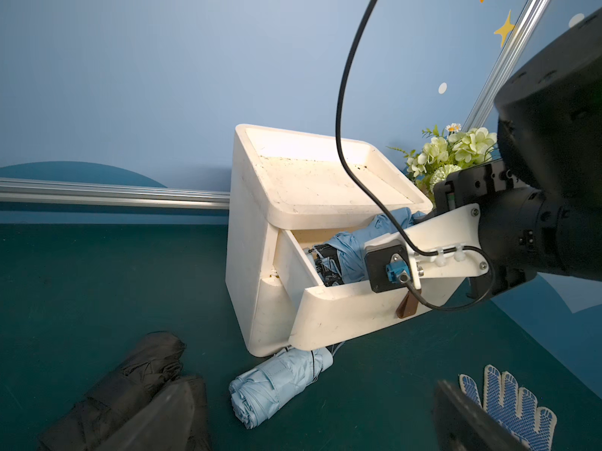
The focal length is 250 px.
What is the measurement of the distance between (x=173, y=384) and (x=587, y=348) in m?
0.77

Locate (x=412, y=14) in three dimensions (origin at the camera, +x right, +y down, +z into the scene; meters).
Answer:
(0.230, -0.404, 0.532)

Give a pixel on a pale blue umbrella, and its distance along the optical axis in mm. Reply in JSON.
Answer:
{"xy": [279, 378], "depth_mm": 310}

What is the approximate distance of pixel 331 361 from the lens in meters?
0.37

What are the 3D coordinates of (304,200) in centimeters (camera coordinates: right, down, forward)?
(0.5, -2.6, 28.8)

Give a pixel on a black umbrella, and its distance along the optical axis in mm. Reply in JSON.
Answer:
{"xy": [131, 374], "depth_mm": 280}

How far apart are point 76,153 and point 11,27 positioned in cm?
17.5

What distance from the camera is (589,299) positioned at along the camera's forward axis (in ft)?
1.56

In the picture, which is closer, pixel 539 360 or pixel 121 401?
pixel 121 401

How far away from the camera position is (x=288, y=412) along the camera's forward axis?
1.059ft

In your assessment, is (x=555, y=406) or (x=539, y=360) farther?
(x=539, y=360)

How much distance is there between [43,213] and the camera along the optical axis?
504mm

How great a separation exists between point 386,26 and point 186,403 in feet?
2.16

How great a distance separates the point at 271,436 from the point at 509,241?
1.057ft

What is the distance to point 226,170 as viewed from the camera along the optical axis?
0.61 meters

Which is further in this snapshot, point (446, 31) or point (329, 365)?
point (446, 31)

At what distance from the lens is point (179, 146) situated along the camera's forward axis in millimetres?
551

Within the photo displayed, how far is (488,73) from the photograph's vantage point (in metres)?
0.66

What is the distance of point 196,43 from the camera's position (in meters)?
0.46

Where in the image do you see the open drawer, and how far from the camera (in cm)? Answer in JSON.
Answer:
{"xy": [345, 312], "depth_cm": 22.6}
